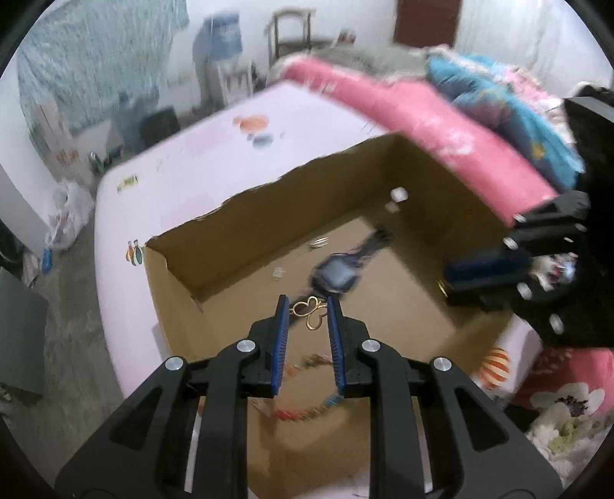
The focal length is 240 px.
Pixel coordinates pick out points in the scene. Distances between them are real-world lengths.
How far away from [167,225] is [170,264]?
0.147m

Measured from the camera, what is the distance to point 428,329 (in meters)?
0.218

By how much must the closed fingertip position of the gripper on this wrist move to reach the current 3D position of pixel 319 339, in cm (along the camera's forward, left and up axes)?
(9.0, -1.0, -5.8)

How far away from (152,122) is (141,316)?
4.515 ft

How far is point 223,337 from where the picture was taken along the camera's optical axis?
0.218 metres

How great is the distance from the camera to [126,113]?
0.987 meters

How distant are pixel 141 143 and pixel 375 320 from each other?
168.4 centimetres

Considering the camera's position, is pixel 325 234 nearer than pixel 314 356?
No

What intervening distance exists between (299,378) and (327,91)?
552mm

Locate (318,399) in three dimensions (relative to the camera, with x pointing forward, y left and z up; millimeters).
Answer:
(185, -9, -142)

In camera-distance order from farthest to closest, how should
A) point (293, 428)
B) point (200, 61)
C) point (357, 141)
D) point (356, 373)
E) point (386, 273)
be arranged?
point (200, 61) > point (357, 141) > point (386, 273) > point (293, 428) > point (356, 373)

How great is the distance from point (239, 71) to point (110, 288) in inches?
64.10

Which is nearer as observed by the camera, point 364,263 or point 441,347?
point 441,347

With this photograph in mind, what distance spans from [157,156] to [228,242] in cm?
35.2

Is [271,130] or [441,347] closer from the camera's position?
[441,347]

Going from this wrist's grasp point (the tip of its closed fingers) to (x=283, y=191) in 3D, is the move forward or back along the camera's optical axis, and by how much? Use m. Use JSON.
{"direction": "forward", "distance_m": 0.075}

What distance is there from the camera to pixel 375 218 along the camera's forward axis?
29.6 centimetres

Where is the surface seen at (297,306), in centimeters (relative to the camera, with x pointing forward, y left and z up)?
(23.7, 1.2, -6.3)

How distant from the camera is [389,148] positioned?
23.8cm

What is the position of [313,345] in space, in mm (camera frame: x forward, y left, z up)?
(217, -4, -98)

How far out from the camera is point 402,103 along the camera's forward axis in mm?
423

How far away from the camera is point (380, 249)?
27.2cm

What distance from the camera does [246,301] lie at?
239mm

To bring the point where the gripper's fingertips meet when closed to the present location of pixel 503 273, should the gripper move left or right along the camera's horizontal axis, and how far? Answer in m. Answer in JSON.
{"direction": "right", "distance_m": 0.111}

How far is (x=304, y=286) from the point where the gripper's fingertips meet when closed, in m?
0.119

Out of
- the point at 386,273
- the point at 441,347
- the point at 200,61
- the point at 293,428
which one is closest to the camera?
the point at 293,428

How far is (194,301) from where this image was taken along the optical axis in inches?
8.75
